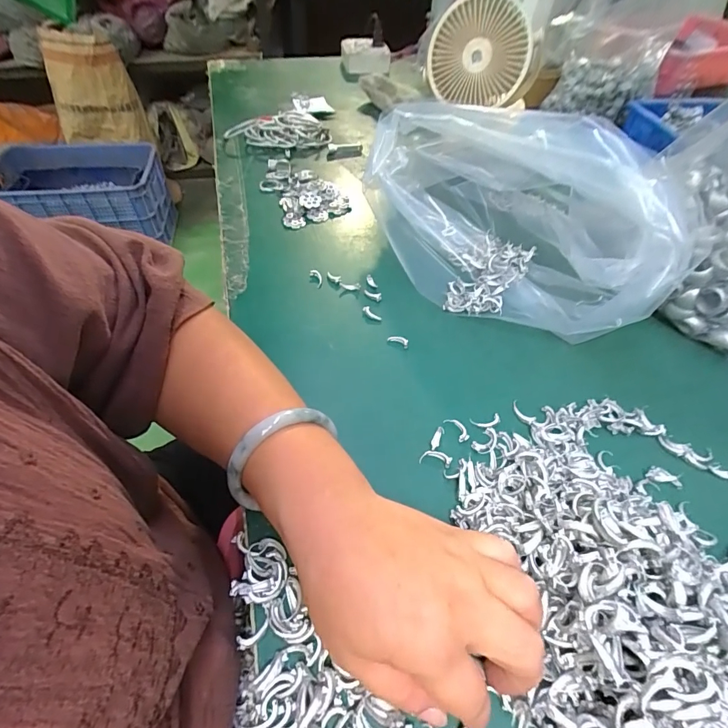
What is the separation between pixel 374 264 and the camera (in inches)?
17.42

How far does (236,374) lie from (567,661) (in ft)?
0.780

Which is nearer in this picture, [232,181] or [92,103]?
[232,181]

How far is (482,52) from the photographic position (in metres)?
0.554

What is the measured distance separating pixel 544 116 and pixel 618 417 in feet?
0.833

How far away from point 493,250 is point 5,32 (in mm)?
1777

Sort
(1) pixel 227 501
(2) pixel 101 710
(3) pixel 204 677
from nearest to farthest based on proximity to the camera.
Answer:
(2) pixel 101 710
(3) pixel 204 677
(1) pixel 227 501

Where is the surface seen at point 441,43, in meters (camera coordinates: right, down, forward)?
(0.107, -0.442, 0.567)

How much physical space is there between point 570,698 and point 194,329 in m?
0.288

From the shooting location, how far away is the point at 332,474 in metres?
0.211

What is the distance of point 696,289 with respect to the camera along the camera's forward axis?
374 mm

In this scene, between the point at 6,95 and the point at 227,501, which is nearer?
the point at 227,501

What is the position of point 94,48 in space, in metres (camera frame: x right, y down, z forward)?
(-0.760, -0.887, 1.157)

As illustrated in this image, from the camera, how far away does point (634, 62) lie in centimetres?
62.9

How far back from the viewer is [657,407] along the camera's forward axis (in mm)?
353

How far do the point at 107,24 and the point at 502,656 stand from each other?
184.8 centimetres

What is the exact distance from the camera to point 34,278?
0.629ft

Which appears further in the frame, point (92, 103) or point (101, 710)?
point (92, 103)

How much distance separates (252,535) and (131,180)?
1.551m

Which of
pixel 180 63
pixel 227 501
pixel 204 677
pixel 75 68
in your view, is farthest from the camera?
pixel 180 63

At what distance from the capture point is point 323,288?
41.9 centimetres

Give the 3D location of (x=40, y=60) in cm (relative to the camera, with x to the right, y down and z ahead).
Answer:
(-104.0, -97.7, 132.3)

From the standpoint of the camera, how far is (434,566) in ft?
0.614
